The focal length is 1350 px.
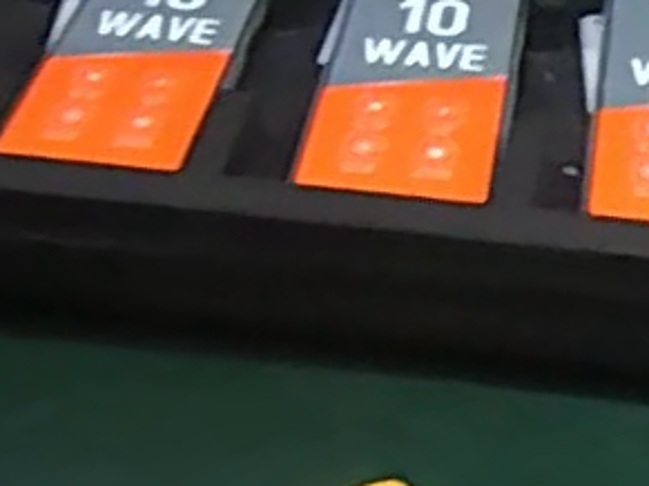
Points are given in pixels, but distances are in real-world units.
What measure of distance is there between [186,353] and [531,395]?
0.453ft

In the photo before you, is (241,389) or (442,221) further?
(241,389)

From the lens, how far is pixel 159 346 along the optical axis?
21.54 inches

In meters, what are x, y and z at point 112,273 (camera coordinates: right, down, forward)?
(-0.079, 0.011, 0.520)

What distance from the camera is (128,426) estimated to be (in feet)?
1.754

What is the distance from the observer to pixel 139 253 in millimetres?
505

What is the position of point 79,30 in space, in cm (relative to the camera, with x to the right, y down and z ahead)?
(-10.4, -9.1, 59.5)

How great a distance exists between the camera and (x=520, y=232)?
1.539ft

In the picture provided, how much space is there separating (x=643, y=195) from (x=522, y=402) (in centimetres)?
9.2

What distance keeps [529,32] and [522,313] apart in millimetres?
151

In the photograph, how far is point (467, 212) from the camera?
0.483 m

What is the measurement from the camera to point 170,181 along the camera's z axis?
0.499 m

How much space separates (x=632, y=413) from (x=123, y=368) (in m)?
0.201

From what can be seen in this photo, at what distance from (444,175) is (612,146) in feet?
0.223

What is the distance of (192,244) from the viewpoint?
0.496 m

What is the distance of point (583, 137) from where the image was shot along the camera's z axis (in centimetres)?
53.1

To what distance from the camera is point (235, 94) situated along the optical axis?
21.53 inches

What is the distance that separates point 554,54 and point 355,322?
0.531 ft

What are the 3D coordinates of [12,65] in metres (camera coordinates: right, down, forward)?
(-0.130, -0.075, 0.586)
